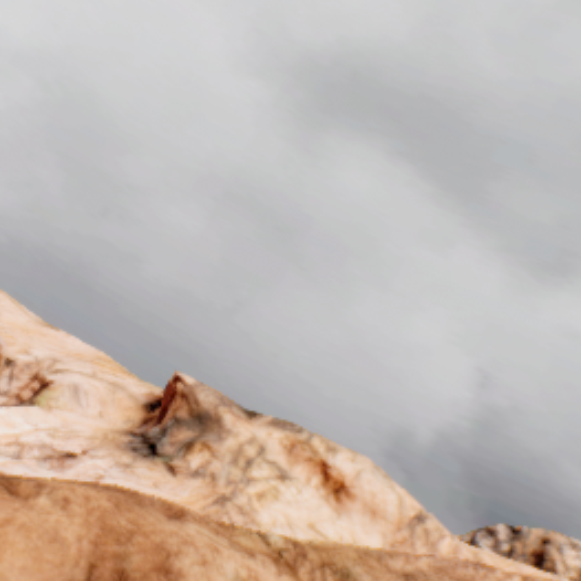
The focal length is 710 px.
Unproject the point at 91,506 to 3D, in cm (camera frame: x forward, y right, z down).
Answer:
(726, -214, 231)

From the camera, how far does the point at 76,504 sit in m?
7.15

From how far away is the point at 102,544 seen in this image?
675 centimetres

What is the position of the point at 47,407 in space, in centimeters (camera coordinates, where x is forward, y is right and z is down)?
(3776, -1373, 660)

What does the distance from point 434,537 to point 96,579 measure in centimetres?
3484

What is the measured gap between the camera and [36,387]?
3911 cm

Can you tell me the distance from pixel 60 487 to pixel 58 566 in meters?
1.42

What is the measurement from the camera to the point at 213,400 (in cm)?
3979

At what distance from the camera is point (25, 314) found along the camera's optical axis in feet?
156

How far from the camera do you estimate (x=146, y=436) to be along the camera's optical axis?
38223 millimetres

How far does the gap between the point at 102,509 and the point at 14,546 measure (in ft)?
4.97

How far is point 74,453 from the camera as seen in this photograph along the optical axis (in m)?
34.0

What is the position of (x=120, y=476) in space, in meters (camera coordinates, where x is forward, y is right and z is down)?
(32.16, -8.11, 8.69)

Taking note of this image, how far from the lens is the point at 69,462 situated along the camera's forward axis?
33.3 metres

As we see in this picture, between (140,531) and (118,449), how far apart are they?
29650mm

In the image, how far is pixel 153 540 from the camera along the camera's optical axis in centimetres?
729
